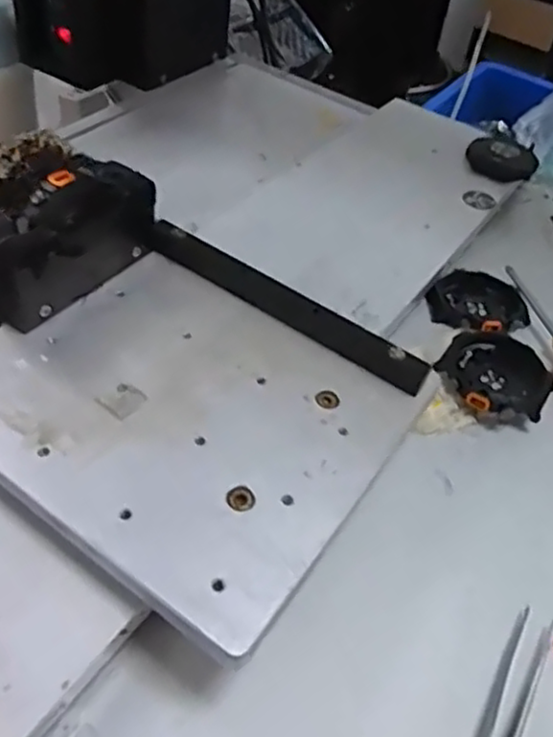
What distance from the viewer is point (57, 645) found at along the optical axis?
226mm

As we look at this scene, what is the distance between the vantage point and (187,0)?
51.8 centimetres

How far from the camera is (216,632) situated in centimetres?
21.7

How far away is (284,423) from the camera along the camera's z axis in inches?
10.82

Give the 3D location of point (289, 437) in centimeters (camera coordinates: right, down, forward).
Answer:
(0.5, 2.5, 27.0)

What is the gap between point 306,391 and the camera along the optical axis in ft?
0.942

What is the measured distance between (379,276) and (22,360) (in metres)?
0.190

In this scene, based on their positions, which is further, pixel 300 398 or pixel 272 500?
pixel 300 398

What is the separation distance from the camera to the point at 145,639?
0.819ft

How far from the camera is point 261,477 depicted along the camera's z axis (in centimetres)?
25.6

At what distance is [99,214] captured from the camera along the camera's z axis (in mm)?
294

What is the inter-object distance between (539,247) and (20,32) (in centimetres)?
43.4

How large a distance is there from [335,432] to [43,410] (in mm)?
112

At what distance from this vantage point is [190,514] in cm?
24.3

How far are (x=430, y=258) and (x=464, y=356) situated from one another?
6.7 cm

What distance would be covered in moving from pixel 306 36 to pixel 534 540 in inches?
27.34

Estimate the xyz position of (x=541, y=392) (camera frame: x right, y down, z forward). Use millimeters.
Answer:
(129, 10, 339)

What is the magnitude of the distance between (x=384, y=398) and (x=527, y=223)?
0.830ft

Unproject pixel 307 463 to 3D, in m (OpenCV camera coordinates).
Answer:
(0.011, 0.034, 0.263)
